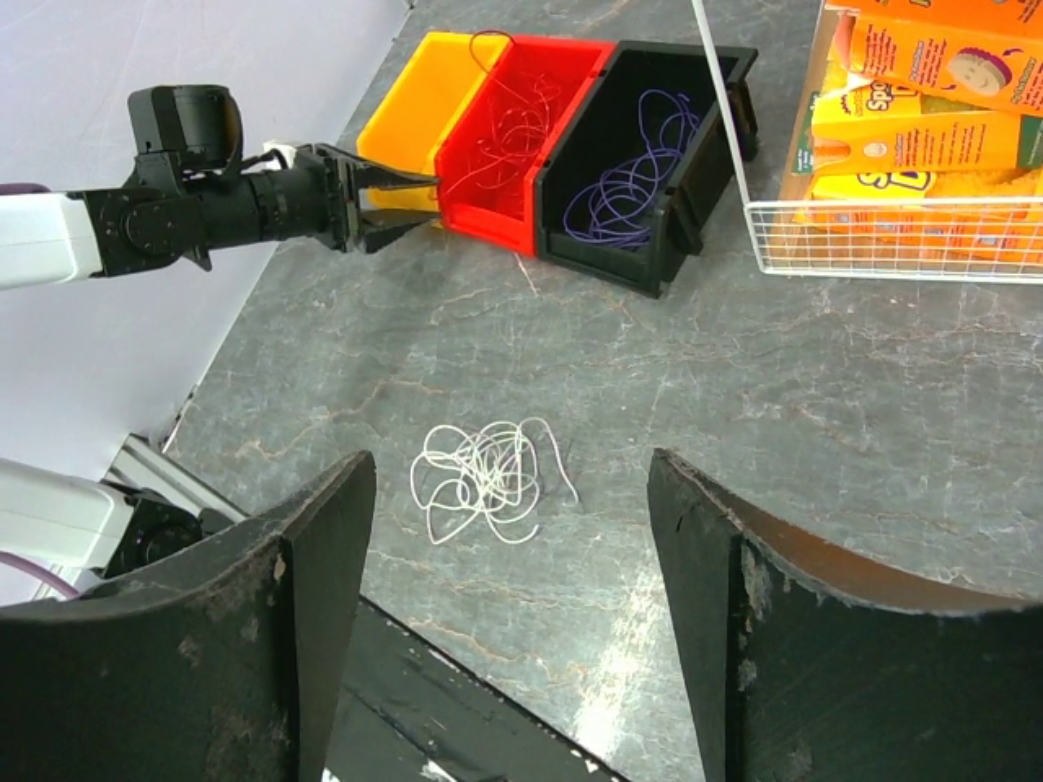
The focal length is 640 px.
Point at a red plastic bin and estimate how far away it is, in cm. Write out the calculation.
Pixel: (491, 158)
Edges: (473, 237), (550, 38)
Apparent size = √((550 − 473)² + (237 − 38)²) = 213 px
Physical size ≈ 18.3 cm
Distance = focal length × physical size / apparent size = 640 × 18.3 / 213 = 55.0 cm
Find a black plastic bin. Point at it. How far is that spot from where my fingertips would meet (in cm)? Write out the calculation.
Where the fingertips would meet: at (509, 470), depth ≈ 14.9 cm
Black plastic bin: at (603, 137), depth ≈ 52.5 cm
Ahead = object depth − fingertip depth = 52.5 − 14.9 = 37.6 cm
Right of the fingertips ≈ 7.3 cm
Down from the fingertips ≈ -22.9 cm
Distance = √(ahead² + right² + down²) = √(37.6² + 7.3² + (-22.9)²) = 44.6 cm
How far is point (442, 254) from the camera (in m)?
0.63
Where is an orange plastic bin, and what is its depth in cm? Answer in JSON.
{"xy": [440, 80], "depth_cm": 67.0}
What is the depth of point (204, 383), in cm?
74.5
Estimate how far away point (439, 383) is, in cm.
56.9
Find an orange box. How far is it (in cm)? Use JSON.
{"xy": [957, 49], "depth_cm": 30.9}
